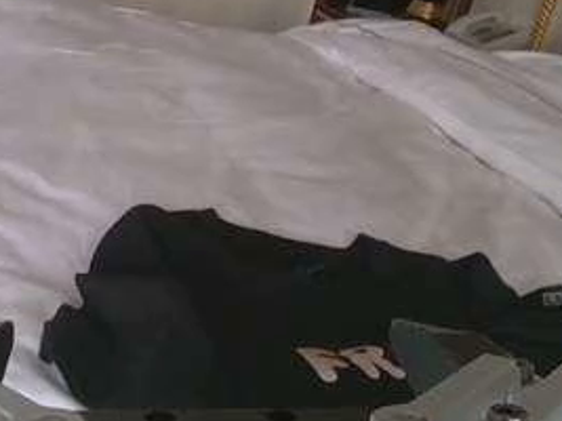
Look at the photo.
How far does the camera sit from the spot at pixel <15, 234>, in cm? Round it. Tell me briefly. Along the camera's viewing axis, the spot at pixel <15, 234> is 65 centimeters out.
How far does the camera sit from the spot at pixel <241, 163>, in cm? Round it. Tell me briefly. Along the camera's viewing axis, the spot at pixel <241, 163> is 95 centimeters out.
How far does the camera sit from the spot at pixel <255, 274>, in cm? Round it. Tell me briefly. Along the camera's viewing axis, the spot at pixel <255, 274> is 69 centimeters out.
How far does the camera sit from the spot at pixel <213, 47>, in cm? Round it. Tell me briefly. Along the camera's viewing axis, the spot at pixel <213, 47> is 159 centimeters out.
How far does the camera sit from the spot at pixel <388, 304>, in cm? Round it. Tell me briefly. Along the camera's viewing axis, the spot at pixel <388, 304> is 70 centimeters out.
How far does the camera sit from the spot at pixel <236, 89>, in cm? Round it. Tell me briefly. Along the camera's viewing axis, the spot at pixel <236, 89> is 124 centimeters out.
